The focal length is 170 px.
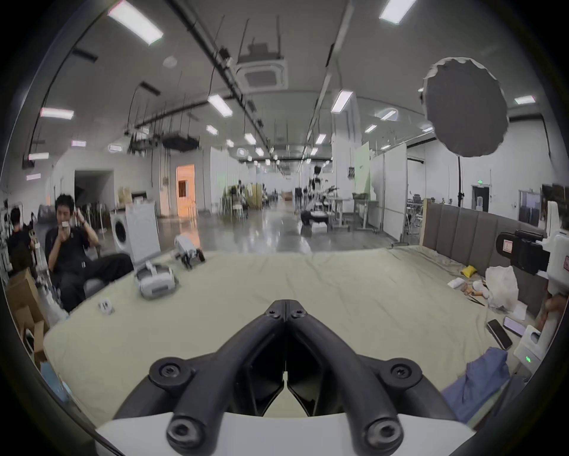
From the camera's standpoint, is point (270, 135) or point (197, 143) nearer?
point (197, 143)

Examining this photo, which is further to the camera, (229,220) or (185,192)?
(185,192)

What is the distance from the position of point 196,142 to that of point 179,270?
717.3cm

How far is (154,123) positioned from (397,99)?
9.837 m

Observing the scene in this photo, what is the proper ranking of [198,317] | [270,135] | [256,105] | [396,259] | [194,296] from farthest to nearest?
[270,135] > [256,105] > [396,259] > [194,296] > [198,317]

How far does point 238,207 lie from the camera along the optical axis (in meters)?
5.520

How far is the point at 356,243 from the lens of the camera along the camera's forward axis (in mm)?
2783

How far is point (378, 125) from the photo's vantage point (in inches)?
236.72

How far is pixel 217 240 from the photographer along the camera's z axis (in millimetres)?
3239

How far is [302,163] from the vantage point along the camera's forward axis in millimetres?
6993

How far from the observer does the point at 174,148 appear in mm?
5624

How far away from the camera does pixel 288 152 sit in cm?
749.5

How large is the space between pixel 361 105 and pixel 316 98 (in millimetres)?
1914

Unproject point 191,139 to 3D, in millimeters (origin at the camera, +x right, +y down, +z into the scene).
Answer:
(-3839, -3618, 5575)

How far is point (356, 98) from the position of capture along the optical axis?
491.2cm

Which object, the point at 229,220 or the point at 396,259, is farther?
the point at 229,220

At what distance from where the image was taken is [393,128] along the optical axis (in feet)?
19.732

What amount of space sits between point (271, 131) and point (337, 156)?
371.2cm

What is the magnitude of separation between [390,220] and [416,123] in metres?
6.632

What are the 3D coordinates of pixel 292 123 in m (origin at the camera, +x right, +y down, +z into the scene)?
(0.366, -4.753, 6.636)

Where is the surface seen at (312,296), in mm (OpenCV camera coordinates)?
(105, 258, 598)

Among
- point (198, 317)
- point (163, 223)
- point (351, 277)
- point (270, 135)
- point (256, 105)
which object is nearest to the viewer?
point (198, 317)

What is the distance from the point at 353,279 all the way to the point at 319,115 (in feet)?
22.919
